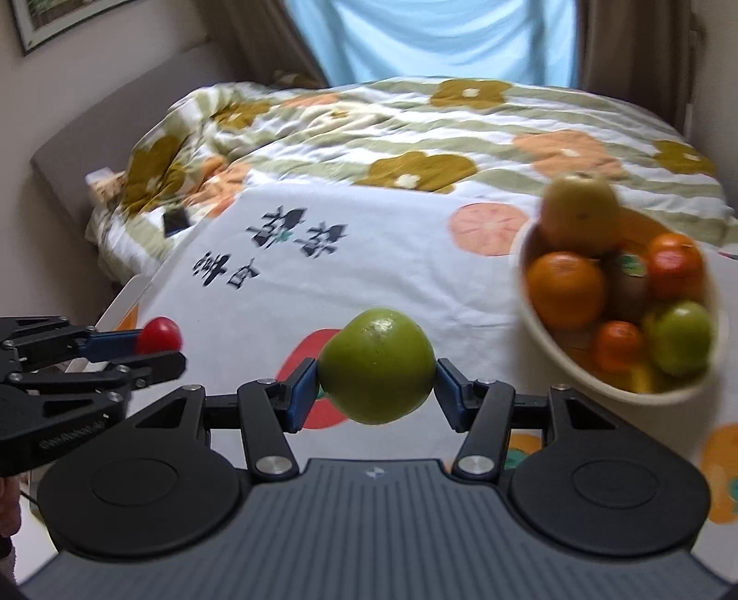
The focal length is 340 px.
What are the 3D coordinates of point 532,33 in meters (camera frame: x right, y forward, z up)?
(0.671, 1.050, 1.068)

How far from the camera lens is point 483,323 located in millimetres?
252

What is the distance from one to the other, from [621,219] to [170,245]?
86.8 centimetres

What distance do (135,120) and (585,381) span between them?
1.54 metres

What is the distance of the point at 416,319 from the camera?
0.877ft

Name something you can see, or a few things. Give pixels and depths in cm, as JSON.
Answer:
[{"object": "tomato", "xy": [159, 335], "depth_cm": 16.9}, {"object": "green apple", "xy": [376, 369], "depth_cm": 11.9}]

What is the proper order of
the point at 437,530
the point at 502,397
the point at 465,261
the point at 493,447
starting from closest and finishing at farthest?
1. the point at 437,530
2. the point at 493,447
3. the point at 502,397
4. the point at 465,261

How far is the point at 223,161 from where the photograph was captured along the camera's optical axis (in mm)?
1004

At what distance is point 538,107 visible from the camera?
86.5cm

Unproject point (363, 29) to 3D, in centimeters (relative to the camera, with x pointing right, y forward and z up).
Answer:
(-4.9, 128.7, 119.7)

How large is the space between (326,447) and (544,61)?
1617 mm

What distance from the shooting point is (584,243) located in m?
0.21

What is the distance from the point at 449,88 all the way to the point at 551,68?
1.920ft

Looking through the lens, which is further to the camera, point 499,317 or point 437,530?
point 499,317

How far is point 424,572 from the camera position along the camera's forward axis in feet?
0.11

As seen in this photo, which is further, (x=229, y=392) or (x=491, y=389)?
(x=229, y=392)

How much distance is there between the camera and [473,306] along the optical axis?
265 mm

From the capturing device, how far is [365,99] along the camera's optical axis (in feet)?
3.61
